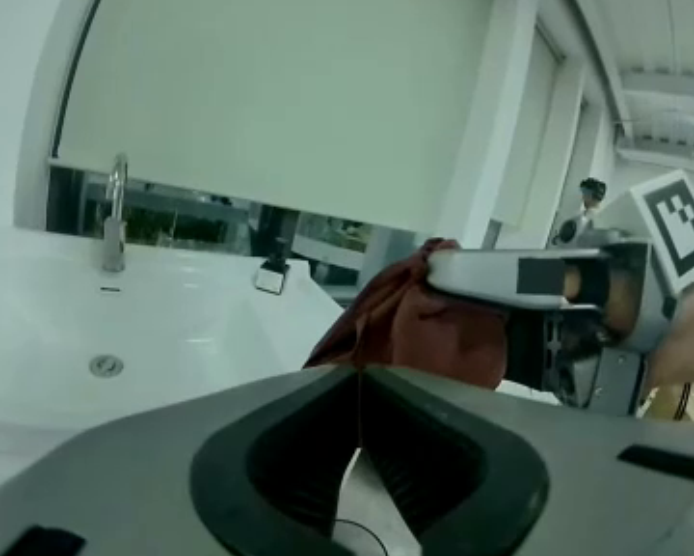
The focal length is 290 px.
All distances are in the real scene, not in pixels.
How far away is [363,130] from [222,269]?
2.226ft

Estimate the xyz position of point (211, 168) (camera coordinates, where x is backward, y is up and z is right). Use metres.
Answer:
(-0.759, 0.306, -0.398)

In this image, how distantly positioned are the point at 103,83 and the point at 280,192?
1.998 ft

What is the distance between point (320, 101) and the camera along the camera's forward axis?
832 mm

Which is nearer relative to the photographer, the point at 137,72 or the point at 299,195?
the point at 137,72

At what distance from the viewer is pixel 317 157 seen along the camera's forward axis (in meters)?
0.908

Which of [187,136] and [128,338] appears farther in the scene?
[187,136]

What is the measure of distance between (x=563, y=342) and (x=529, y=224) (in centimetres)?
215.1

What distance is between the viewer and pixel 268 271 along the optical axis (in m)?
0.718

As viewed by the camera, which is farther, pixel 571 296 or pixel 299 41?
pixel 299 41

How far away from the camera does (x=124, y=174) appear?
426 millimetres

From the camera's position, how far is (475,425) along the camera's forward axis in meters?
0.069

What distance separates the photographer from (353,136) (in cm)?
94.3

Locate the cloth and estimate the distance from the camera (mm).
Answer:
(411, 317), 164 mm

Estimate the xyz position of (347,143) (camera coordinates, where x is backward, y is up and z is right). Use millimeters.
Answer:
(-944, 468, 3)

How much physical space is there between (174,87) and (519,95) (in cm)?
149.4

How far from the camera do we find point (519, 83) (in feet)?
3.628

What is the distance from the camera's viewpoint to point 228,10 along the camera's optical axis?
0.581 m
